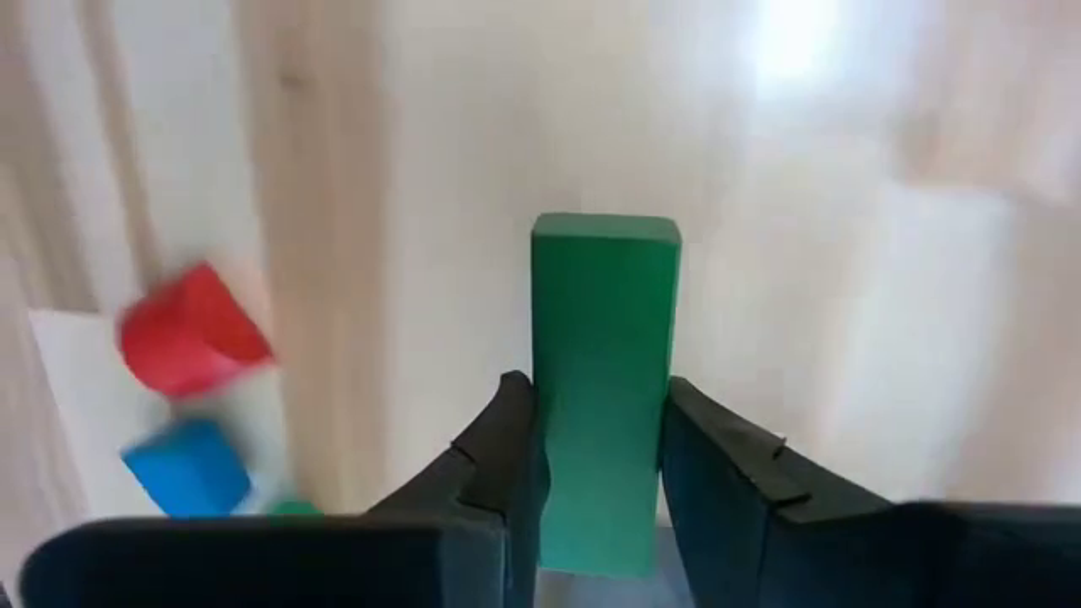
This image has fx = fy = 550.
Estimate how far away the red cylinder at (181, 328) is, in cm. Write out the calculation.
Actual span ≈ 3.3 cm
Edge pixels: (157, 291), (217, 385)
Span in pixels = sqrt((217 - 157)^2 + (385 - 291)^2) = 112 px
Distance from the camera = focal length * actual span / span in pixels = 550 * 3.3 / 112 = 16.2 cm
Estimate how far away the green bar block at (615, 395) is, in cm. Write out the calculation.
Actual span ≈ 2.2 cm
Edge pixels: (538, 392), (664, 398)
Span in pixels = sqrt((664 - 538)^2 + (398 - 392)^2) = 126 px
Distance from the camera = focal length * actual span / span in pixels = 550 * 2.2 / 126 = 9.6 cm
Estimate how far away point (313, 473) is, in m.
0.199
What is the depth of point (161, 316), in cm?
15.9
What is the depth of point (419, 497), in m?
0.062
